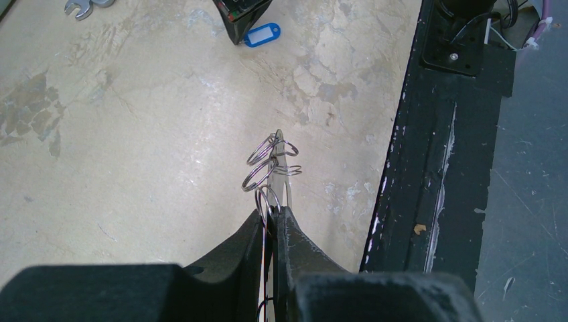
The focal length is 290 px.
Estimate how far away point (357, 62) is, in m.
0.36
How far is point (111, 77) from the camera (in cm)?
35.8
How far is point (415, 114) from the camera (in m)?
0.34
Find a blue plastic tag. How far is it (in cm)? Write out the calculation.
Pixel: (265, 33)
Edge pixels: (245, 41), (280, 28)
Size in the image = √((280 - 245)² + (41 - 28)²) = 37 px
Real size ≈ 4.9 cm
Distance = focal length · real size / size in the image = 290 · 4.9 / 37 = 38.4 cm
